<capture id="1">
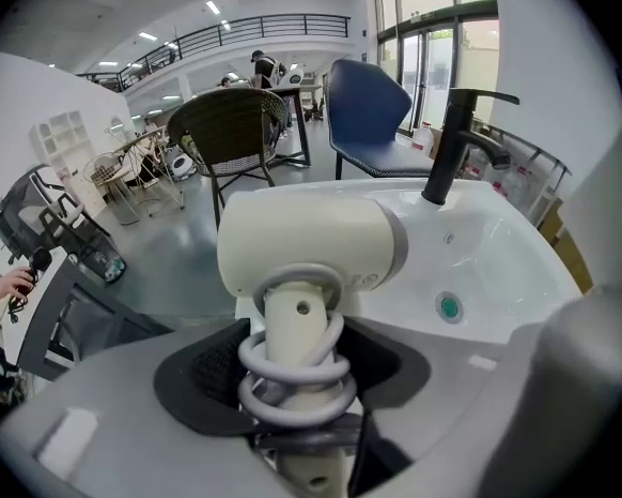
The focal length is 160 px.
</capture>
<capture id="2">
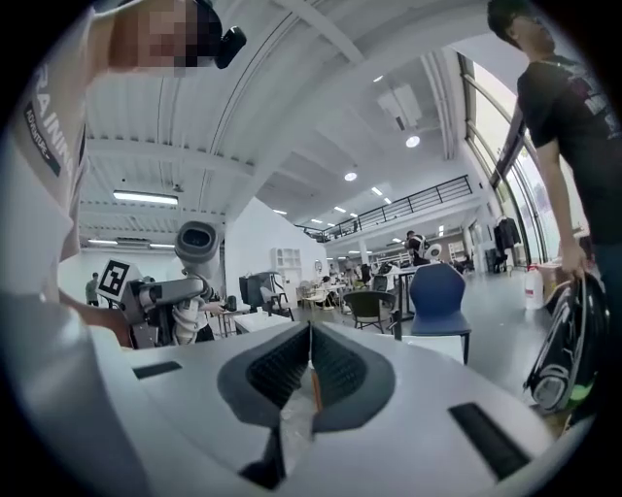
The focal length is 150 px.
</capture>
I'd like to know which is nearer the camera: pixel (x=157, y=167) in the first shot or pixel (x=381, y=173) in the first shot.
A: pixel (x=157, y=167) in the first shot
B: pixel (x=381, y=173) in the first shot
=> B: pixel (x=381, y=173) in the first shot
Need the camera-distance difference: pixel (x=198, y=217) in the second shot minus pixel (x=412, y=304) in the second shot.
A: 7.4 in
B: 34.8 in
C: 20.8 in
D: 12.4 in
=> B: 34.8 in
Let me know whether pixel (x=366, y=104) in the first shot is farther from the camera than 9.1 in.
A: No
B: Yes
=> B: Yes
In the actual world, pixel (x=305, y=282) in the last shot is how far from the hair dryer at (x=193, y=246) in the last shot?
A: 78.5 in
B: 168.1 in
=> B: 168.1 in
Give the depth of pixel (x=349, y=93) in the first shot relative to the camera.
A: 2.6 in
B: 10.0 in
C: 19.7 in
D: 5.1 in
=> C: 19.7 in
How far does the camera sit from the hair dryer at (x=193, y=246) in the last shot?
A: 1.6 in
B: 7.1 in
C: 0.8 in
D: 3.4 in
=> B: 7.1 in
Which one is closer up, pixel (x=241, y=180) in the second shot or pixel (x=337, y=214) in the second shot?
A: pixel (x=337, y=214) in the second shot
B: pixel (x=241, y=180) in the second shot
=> B: pixel (x=241, y=180) in the second shot
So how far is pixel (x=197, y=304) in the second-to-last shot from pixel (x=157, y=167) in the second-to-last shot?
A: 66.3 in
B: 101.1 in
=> B: 101.1 in
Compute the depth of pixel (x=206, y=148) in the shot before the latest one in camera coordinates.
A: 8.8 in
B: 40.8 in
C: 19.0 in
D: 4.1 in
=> C: 19.0 in
